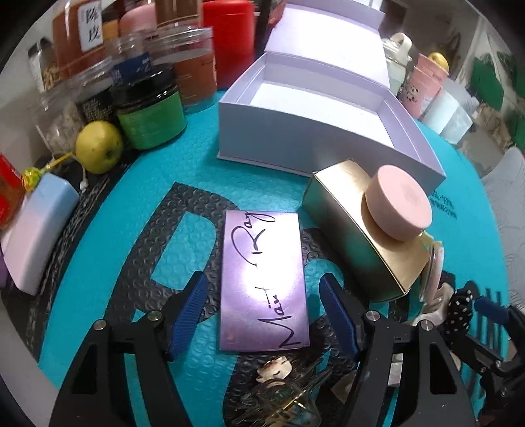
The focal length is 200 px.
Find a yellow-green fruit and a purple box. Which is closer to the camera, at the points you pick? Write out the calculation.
Yellow-green fruit: pixel (99, 146), depth ≈ 13.4 cm
Purple box: pixel (263, 292), depth ≈ 11.2 cm
Comparison: 11.2 < 13.4
Closer to the camera: purple box
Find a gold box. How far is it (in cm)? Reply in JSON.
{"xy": [385, 266], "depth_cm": 10.3}
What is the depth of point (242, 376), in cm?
9.5
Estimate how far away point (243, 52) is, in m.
0.218
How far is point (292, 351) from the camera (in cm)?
10.6
